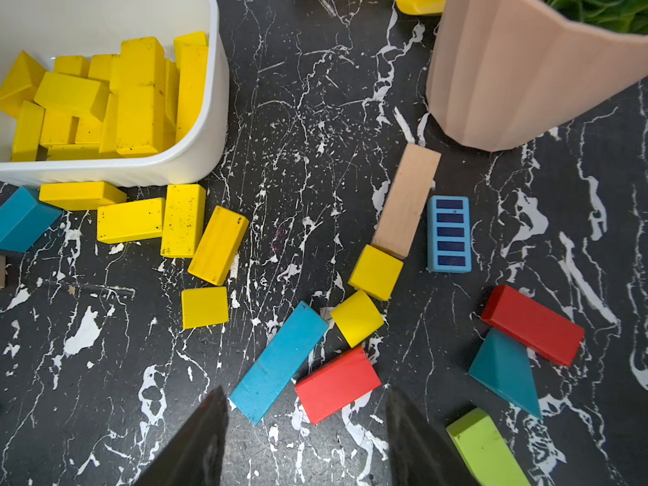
Question: In pixel coordinates where y counts downward from the top row, which of the yellow bar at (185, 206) or the small rounded yellow wooden block at (357, 318) has the larger y value?
1: the small rounded yellow wooden block
2: the yellow bar
Answer: 1: the small rounded yellow wooden block

Question: Suppose I flip the picture like a mirror. Where does the yellow bar land relative to the small rounded yellow wooden block at (357, 318): left or right?
1: left
2: right
Answer: 2: right

Question: If I crop the image to keep only what lies right of the gripper, will the yellow bar still be in the crop?
1: yes
2: no
Answer: 2: no

Question: Someone faces the lens and wants the short yellow block at (222, 237). Starting from the small rounded yellow wooden block at (357, 318), which way should they reach, their left or right?
1: right
2: left
Answer: 1: right

Question: If you rotated this photo by 180 degrees, would the yellow bar be the lower of the two, compared with the small rounded yellow wooden block at (357, 318)?
1: yes
2: no
Answer: 1: yes

